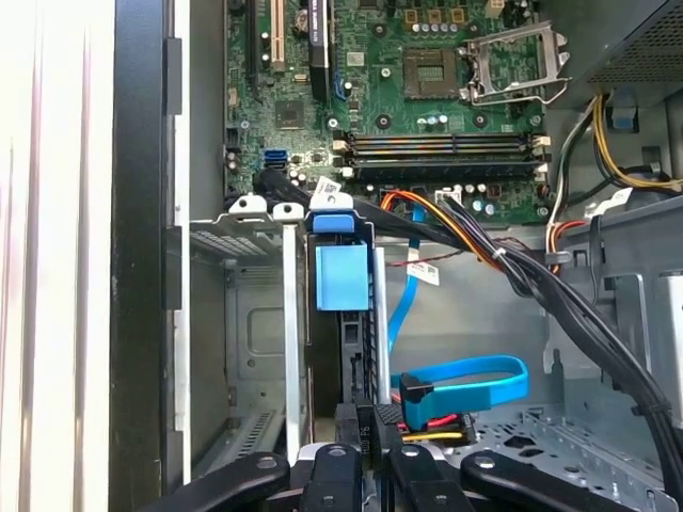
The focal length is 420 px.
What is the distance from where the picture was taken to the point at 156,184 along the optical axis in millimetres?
156

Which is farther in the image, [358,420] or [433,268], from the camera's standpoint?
[433,268]

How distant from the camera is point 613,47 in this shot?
25.8 cm

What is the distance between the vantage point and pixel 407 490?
0.316ft

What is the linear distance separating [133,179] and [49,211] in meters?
0.230

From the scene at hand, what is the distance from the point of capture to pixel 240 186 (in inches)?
12.34

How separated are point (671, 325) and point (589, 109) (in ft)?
0.702

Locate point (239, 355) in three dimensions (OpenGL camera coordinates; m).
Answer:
(-0.075, -0.070, -0.318)

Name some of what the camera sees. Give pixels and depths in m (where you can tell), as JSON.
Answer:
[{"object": "blue flat cable", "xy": [461, 399]}, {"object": "silver drive cage", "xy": [290, 320], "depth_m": 0.172}, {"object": "disk", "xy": [358, 353], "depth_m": 0.174}]

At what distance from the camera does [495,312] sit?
33.1 cm

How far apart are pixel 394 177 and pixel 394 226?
6.3cm

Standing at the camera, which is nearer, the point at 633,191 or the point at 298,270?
the point at 298,270

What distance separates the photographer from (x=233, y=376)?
31.5cm

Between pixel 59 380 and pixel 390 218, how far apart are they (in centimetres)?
27.7

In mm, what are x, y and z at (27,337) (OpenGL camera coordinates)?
(-239, -58, -319)

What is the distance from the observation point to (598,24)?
0.270 m

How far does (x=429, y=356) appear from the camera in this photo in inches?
12.81

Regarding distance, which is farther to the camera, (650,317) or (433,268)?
(433,268)
